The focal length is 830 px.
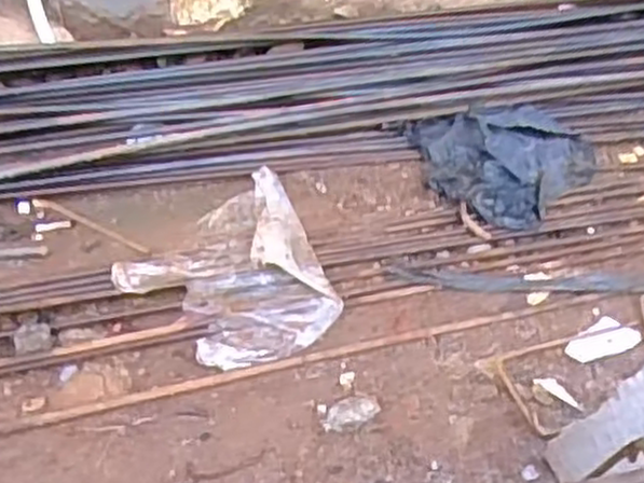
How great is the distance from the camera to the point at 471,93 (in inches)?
40.61

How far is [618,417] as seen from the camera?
23.56 inches

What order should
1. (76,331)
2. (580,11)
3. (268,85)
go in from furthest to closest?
(580,11) > (268,85) > (76,331)

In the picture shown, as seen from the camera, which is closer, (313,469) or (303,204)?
(313,469)

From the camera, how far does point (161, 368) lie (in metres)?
0.76

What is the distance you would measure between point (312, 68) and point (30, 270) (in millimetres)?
434

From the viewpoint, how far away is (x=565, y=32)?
3.628 ft

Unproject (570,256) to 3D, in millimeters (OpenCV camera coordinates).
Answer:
(272, 16, 899)

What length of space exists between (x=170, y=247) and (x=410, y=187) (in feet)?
0.92

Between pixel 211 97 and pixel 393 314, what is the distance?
15.05 inches

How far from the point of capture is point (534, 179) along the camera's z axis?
0.95 meters

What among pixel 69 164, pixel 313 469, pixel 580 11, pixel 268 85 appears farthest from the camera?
pixel 580 11

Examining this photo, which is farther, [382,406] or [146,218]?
[146,218]

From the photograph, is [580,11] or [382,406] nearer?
[382,406]

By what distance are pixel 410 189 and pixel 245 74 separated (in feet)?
0.88

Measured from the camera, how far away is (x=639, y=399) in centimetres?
57.4

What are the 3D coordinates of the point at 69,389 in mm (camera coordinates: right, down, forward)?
(-226, 133, 744)

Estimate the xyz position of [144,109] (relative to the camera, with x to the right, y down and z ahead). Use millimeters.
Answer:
(-214, -159, 998)

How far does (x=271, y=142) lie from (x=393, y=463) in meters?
0.42

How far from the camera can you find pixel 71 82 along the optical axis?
1014 mm

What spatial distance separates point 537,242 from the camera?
0.91 m

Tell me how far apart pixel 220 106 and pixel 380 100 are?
0.20m

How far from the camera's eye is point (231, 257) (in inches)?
33.47
